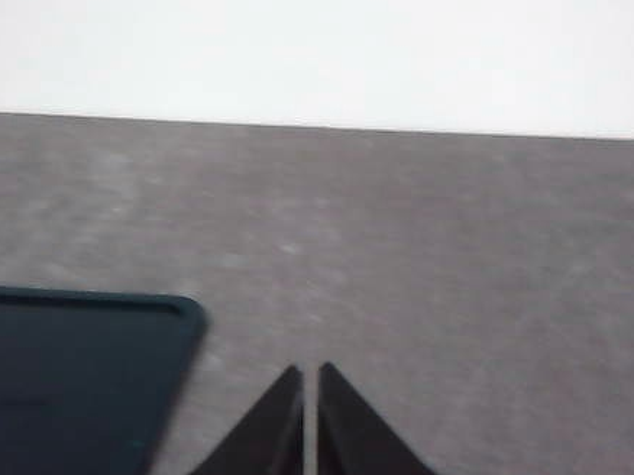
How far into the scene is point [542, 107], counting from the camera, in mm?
697 millimeters
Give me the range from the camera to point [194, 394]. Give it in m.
0.350 meters
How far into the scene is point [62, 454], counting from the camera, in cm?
30.7 centimeters
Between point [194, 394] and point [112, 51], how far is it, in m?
0.482 meters
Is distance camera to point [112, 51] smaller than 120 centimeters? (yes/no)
yes
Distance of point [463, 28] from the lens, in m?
0.665 meters
